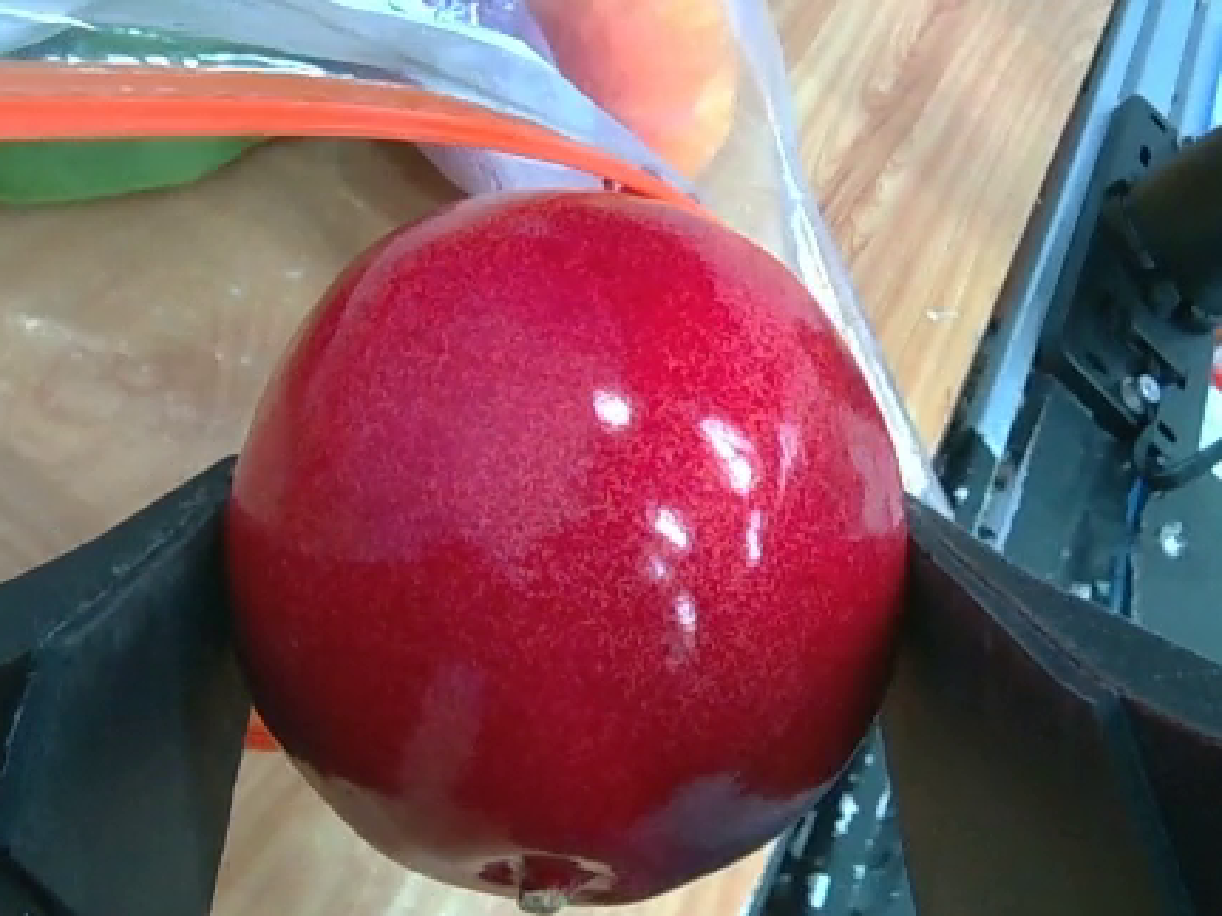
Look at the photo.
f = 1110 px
(1) The glossy red fruit at pixel (568, 534) width?
Solution: 6.8 cm.
(2) How far apart, point to point, are the glossy red fruit at pixel (568, 534) and the peach at pixel (630, 9)?
Solution: 16.7 cm.
